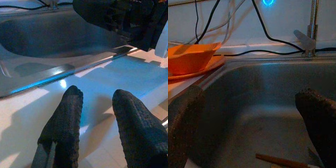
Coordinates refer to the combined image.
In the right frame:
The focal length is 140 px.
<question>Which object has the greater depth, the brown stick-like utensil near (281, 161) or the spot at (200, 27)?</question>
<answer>the spot at (200, 27)</answer>
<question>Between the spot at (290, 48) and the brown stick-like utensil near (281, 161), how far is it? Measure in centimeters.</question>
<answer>33.0 centimeters</answer>
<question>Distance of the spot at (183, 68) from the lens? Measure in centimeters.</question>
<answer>30.7 centimeters</answer>
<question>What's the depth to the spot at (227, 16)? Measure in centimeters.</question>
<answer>45.7 centimeters</answer>
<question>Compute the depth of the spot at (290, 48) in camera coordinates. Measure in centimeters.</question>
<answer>45.8 centimeters</answer>
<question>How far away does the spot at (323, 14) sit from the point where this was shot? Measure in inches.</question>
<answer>16.2 inches</answer>
